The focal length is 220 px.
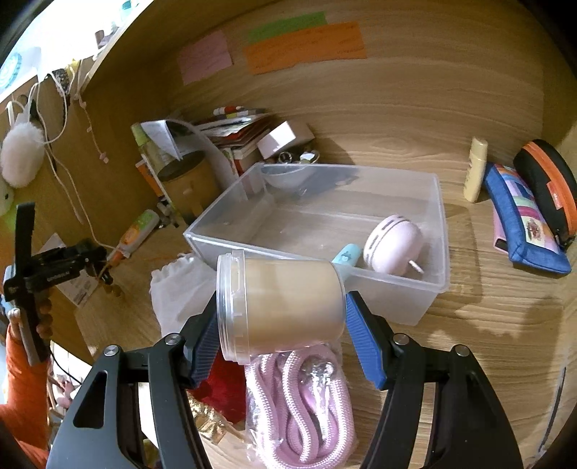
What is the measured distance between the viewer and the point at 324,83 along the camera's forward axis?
29.1 centimetres

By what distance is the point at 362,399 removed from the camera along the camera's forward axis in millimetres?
140

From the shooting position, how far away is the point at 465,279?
184 mm

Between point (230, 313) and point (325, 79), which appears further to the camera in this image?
point (325, 79)

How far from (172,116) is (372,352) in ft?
1.876

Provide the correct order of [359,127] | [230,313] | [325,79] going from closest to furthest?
[230,313] → [325,79] → [359,127]

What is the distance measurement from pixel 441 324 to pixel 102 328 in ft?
1.521

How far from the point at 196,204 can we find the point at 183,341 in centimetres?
27.9

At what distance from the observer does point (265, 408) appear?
0.127m

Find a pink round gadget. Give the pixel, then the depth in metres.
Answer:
(393, 241), 0.177 metres

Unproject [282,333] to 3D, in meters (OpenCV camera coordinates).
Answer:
(-0.001, 0.045, 0.101)

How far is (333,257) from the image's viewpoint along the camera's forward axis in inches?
10.22

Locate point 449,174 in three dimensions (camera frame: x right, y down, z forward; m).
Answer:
(0.281, -0.112, 0.292)

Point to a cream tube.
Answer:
[476, 169]

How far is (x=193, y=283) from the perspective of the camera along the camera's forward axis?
228 mm

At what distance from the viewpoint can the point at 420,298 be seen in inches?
5.48

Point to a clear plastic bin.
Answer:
(325, 231)

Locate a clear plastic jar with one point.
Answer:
(281, 303)

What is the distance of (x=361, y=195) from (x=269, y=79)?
263 mm

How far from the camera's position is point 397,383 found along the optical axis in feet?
0.167

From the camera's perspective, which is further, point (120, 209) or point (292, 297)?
point (120, 209)
